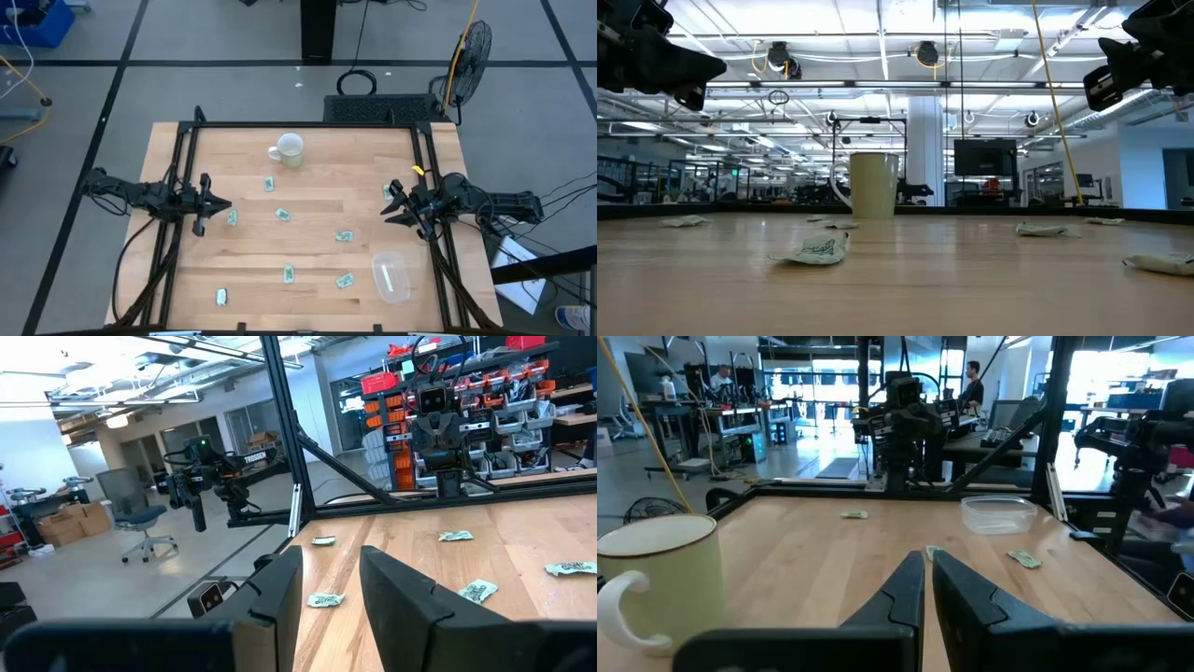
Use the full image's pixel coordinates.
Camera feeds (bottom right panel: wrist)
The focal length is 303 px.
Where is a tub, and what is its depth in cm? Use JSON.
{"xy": [998, 513], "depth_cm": 62.1}
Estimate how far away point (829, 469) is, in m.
4.677
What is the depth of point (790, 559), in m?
0.499
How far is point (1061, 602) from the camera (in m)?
0.404
